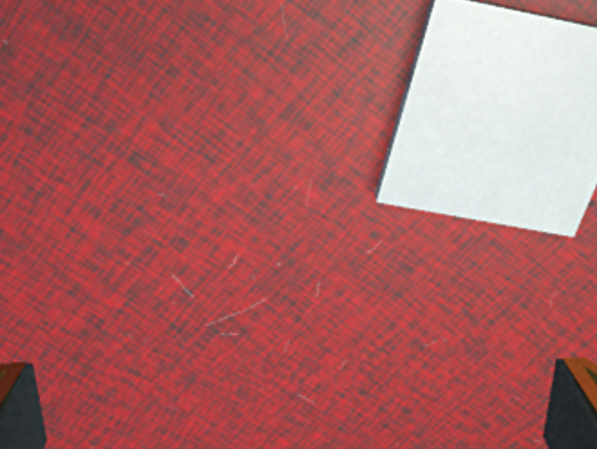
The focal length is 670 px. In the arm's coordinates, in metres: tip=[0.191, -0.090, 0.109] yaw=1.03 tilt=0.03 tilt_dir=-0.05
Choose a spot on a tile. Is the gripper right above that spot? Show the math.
Tile: at (509, 114)
Going straight down, the gripper lands at: (286, 79)
Gap right in the image ≈ 0.085 m
Gap up in the image ≈ -0.013 m
Image right, in the arm's axes = (cos(yaw), sin(yaw)) = (cos(1.03), sin(1.03)) = (0.515, 0.857)
Image up, in the arm's axes = (-sin(yaw), cos(yaw)) = (-0.857, 0.515)
Move = gap right × image right + gap up × image up = 0.085 × (0.515, 0.857) + (-0.013) × (-0.857, 0.515) = (0.055, 0.066) m
Goal = tip + move = (0.191, -0.090) + (0.055, 0.066) = (0.246, -0.024) m
Length of the move = √(0.055² + 0.066²) = 0.086 m
Lined up (within 0.02 m)? 0.086 ≥ 0.02, so no
